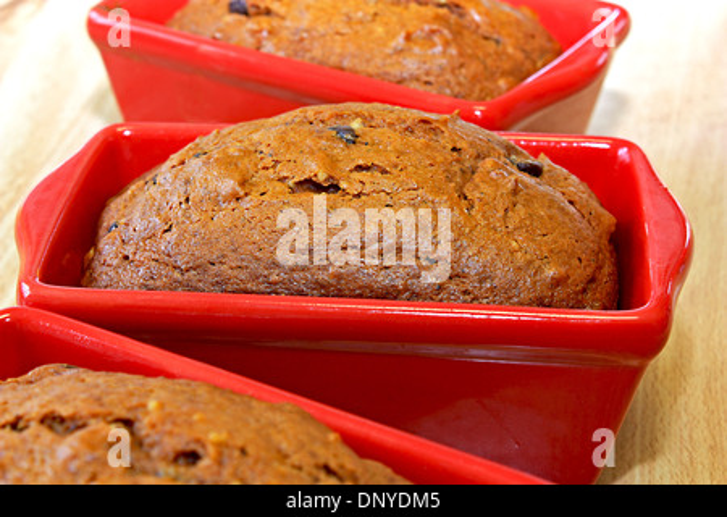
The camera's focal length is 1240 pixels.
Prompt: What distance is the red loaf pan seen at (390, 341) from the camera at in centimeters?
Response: 29.2

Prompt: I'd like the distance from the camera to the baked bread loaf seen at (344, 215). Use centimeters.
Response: 31.0

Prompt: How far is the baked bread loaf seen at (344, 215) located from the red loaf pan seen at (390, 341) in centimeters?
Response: 3.6

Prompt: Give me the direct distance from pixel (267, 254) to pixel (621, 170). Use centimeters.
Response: 10.5

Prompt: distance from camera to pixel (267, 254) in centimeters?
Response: 30.9

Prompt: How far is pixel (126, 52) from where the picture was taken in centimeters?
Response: 41.7

